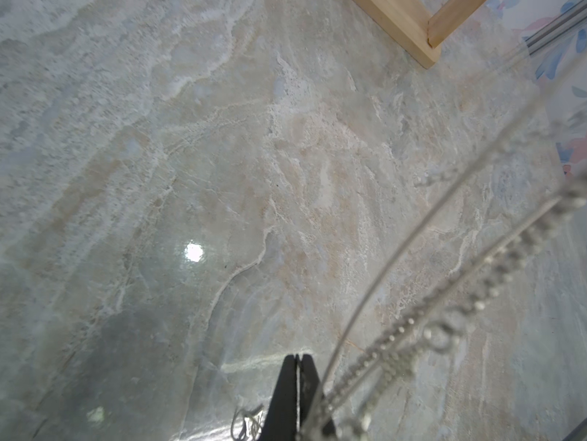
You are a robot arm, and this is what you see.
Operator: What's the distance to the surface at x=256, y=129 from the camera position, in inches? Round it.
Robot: 7 inches
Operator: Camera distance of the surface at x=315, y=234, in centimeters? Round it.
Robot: 19 centimeters
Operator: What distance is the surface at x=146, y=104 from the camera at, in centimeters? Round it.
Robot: 16 centimeters
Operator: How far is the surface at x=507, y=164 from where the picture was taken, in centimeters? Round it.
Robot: 39 centimeters
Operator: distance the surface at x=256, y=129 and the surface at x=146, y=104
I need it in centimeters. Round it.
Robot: 7 centimeters
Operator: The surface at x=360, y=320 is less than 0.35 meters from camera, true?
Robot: Yep
